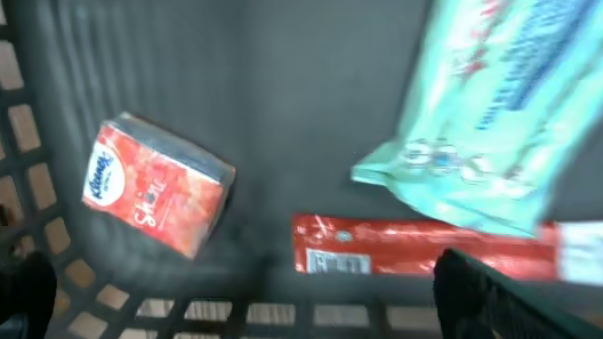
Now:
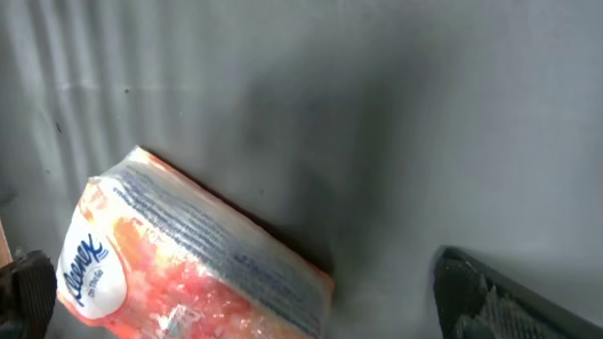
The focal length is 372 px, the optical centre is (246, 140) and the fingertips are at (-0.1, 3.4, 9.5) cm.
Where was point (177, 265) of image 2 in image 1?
[150, 157]
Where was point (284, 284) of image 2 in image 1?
[204, 162]
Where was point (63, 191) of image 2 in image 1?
[81, 150]
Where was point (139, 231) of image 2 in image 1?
[129, 143]
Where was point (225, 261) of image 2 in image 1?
[173, 153]
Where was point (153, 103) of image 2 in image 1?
[132, 93]
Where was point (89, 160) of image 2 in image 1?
[96, 128]
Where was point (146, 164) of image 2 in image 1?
[129, 119]
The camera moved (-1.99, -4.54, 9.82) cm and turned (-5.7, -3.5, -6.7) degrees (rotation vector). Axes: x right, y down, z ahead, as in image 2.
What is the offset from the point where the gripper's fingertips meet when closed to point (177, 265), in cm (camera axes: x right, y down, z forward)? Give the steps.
Match in image 1: (150, 157)
Lens distortion: small
With the camera's turn undone = (150, 157) rotated by (5.7, 3.5, 6.7) degrees = (175, 110)
Disparity in y = 110 − 265 = -155 px
Pixels from centre = 110 − 140 = -30 px
Depth = (focal length × move down − pixels from centre × move ahead) / disparity = (372 × (-4.54) − (-30) × 9.82) / (-155) = (-1688.88 − (-294.6)) / (-155) = -1394.28 / (-155) = 9.0 cm
Right of the camera = (x − centre x) × depth / focal length = (177 − 246) × 9.0 / 372 = -1.7 cm
Down from the camera = (y − centre y) × depth / focal length = (265 − 140) × 9.0 / 372 = 3.0 cm
Offset = (right, down, depth) − fingertips = (-1.7, 3.0, 9.0) − (-0.1, 3.4, 9.5) = (-1.6, -0.4, -0.5) cm
Between the fingers? yes
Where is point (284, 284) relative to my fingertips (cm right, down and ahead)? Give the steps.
Match in image 1: (204, 162)
Lens distortion: small
With the camera's turn undone = (204, 162) rotated by (5.7, 3.5, 6.7) degrees = (227, 121)
Disparity in y = 121 − 284 = -163 px
Pixels from centre = 121 − 140 = -19 px
Depth = (focal length × move down − pixels from centre × move ahead) / disparity = (372 × (-4.54) − (-19) × 9.82) / (-163) = (-1688.88 − (-186.58)) / (-163) = -1502.3 / (-163) = 9.2 cm
Right of the camera = (x − centre x) × depth / focal length = (284 − 246) × 9.2 / 372 = 0.9 cm
Down from the camera = (y − centre y) × depth / focal length = (284 − 140) × 9.2 / 372 = 3.6 cm
Offset = (right, down, depth) − fingertips = (0.9, 3.6, 9.2) − (-0.1, 3.4, 9.5) = (1.0, 0.2, -0.3) cm
Between the fingers? yes
